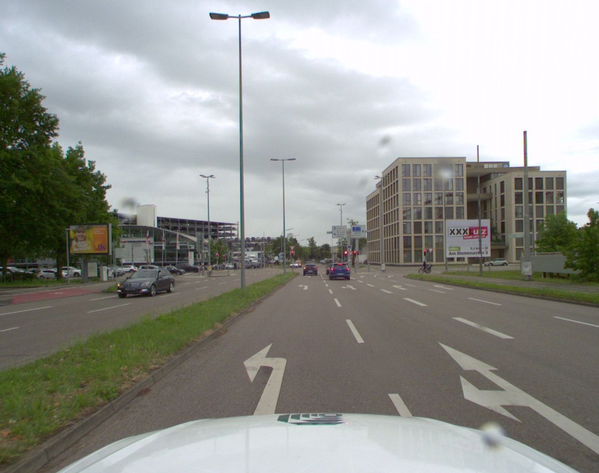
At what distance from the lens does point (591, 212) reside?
21806mm

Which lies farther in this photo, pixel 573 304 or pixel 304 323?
pixel 573 304

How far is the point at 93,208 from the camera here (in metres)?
43.8

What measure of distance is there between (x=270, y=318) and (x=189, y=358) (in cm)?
454

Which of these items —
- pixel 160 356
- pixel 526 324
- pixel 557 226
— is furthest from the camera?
pixel 557 226

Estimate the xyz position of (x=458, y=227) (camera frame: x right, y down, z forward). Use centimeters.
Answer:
(1813, -95, 4503)

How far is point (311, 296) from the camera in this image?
1773 centimetres

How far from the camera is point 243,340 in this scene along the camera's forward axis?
25.3ft

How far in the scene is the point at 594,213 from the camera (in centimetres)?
2169

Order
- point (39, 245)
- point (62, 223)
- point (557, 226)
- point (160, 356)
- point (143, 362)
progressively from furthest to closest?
point (557, 226)
point (39, 245)
point (62, 223)
point (160, 356)
point (143, 362)

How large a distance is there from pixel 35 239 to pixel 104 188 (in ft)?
32.3

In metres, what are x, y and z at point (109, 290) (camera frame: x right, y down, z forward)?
(-12.91, 3.70, 26.96)

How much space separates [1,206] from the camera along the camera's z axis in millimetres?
38400

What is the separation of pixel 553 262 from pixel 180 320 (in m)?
32.9

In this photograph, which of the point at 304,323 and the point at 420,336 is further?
the point at 304,323

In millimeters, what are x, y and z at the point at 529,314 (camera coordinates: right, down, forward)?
(6499, 2200, 10985)

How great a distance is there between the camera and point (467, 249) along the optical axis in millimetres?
44804

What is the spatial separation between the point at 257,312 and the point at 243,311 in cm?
62

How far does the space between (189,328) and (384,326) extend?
14.5 ft

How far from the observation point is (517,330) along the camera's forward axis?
842cm

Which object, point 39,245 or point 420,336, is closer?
point 420,336

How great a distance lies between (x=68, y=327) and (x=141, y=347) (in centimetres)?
471

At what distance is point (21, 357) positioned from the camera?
6364 millimetres
